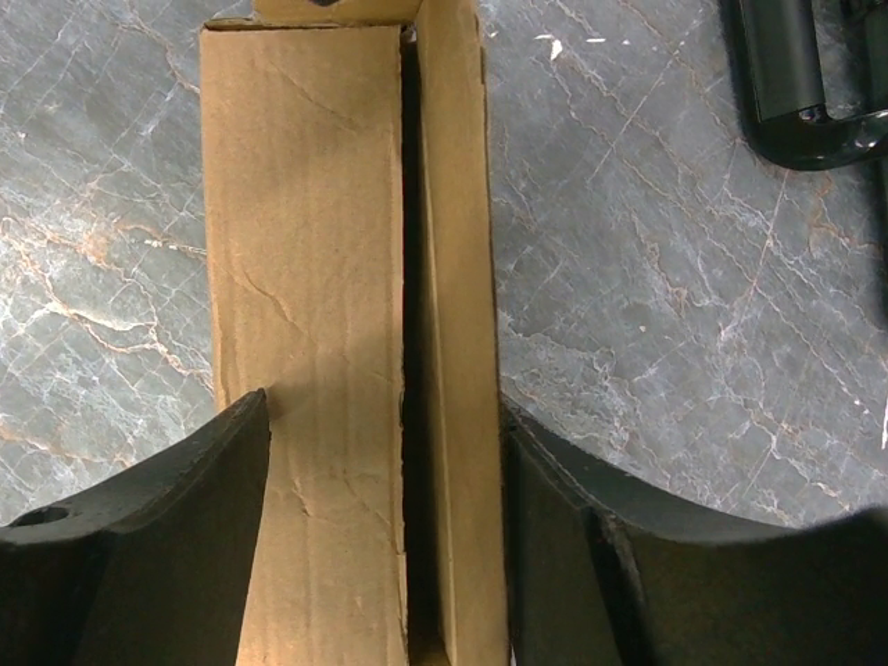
Could you estimate how far the box at (347, 169) is from the camera?
Options: 10.4 inches | 34.0 inches | 18.8 inches | 5.7 inches
-> 5.7 inches
